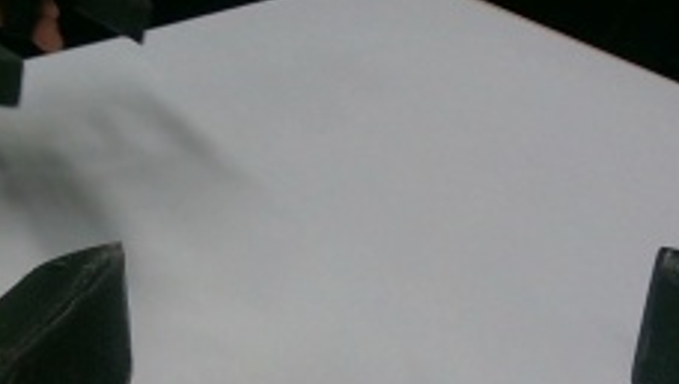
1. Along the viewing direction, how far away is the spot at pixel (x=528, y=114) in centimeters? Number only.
47.6
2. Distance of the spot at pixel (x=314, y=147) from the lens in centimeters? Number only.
43.9
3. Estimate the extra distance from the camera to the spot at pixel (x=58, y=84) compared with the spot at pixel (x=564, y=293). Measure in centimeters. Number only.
17.9
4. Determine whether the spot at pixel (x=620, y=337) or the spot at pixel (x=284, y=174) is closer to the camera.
spot at pixel (x=620, y=337)
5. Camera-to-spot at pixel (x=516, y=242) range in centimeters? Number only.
36.2
